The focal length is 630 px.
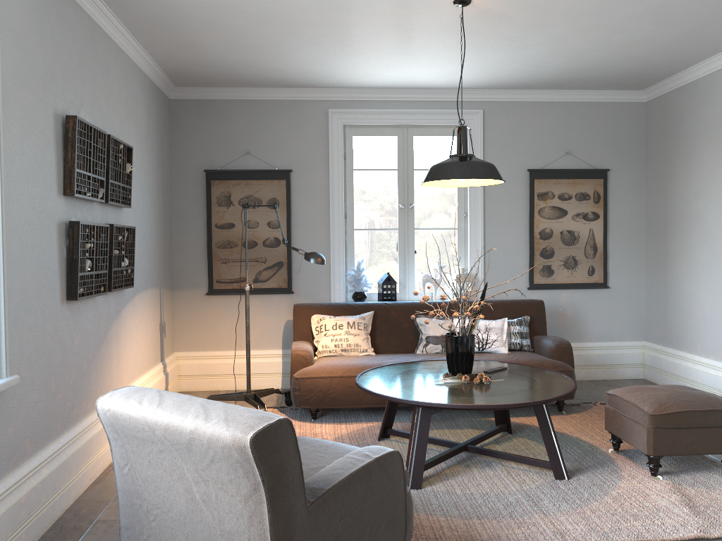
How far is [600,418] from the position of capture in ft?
15.1

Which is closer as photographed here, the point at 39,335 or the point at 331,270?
the point at 39,335

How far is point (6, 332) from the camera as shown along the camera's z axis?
2528mm

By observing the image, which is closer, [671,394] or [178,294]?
[671,394]

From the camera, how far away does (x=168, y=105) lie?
562 centimetres

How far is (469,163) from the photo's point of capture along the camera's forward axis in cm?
354

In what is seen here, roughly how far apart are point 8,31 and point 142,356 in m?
2.60

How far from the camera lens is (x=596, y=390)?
18.1ft

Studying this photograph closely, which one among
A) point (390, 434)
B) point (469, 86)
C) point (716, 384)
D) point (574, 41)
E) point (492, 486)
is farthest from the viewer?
point (469, 86)

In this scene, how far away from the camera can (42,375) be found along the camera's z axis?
2950 millimetres

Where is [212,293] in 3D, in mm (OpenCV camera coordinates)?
(-1347, 245, 5673)

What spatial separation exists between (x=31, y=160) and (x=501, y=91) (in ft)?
13.9

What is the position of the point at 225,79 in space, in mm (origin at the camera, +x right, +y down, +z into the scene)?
(-1151, -1598, 5332)

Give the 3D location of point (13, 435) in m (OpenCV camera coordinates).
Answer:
(-1.48, 0.72, 2.66)

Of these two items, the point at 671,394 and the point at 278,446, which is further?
the point at 671,394

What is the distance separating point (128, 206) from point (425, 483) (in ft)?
8.48

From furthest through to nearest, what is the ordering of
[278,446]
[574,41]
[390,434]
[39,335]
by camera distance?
[574,41], [390,434], [39,335], [278,446]

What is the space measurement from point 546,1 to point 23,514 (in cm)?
381

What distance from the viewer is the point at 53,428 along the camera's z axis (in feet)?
10.1

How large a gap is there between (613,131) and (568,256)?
128 cm

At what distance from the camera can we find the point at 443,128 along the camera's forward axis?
5.87 meters

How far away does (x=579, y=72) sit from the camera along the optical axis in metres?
5.26

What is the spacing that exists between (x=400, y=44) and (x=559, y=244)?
2.54 metres
